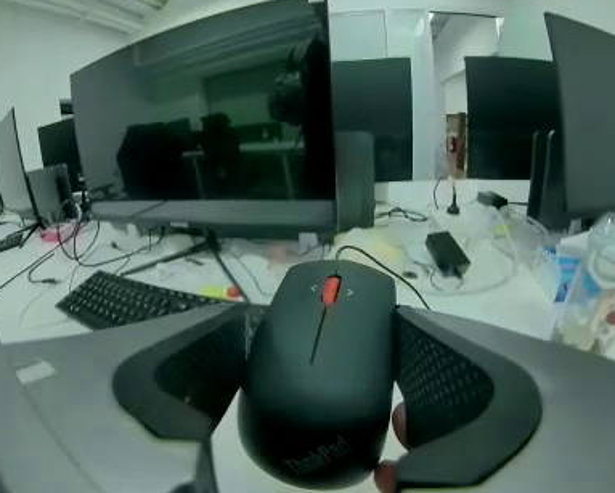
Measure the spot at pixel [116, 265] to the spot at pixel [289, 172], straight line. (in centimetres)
approx. 49.7 cm
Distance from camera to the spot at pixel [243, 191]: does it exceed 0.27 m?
yep
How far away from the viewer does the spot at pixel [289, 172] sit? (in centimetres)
approx. 36.1 cm
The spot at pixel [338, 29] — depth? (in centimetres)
approx. 194.3 cm
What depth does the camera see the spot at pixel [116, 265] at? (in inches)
approx. 20.6 in
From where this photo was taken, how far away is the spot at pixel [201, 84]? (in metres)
approx. 0.313 m
